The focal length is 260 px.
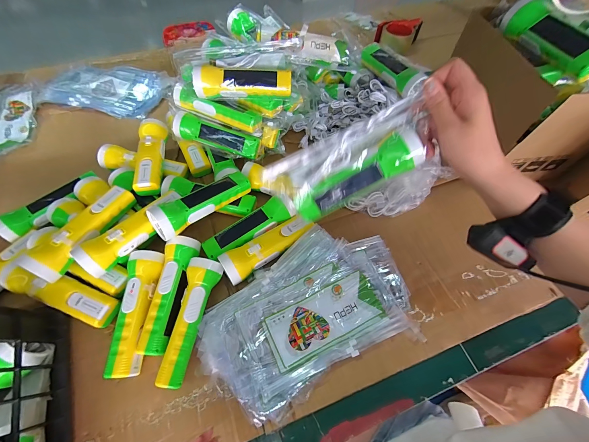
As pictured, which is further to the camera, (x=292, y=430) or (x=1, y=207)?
(x=1, y=207)

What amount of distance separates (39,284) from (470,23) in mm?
858

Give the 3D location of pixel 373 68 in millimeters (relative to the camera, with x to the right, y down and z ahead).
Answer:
(174, -335, 562)

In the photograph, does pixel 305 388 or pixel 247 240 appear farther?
pixel 247 240

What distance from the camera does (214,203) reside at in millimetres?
417

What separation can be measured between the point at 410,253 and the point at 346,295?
14.7 cm

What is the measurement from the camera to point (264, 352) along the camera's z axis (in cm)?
35.4

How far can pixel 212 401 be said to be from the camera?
1.125 feet

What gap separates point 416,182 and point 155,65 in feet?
2.743

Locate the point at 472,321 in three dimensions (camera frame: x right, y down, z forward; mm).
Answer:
(272, 153, 390)

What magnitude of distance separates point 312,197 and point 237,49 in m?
0.309

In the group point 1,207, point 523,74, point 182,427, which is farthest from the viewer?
point 1,207

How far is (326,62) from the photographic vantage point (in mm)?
515

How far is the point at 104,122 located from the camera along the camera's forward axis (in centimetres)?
61.3

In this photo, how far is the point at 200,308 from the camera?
0.362 m

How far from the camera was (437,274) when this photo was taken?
42.8 centimetres

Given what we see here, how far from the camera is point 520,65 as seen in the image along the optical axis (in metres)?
0.402

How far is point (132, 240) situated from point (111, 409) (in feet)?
0.738

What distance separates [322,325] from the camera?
1.235 ft

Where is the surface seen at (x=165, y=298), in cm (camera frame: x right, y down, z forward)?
(-18.4, 10.9, 36.3)

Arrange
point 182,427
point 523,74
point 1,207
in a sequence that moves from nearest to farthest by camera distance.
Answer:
point 182,427
point 523,74
point 1,207

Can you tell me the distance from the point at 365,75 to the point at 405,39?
0.296 m

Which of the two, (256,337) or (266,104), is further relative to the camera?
(266,104)
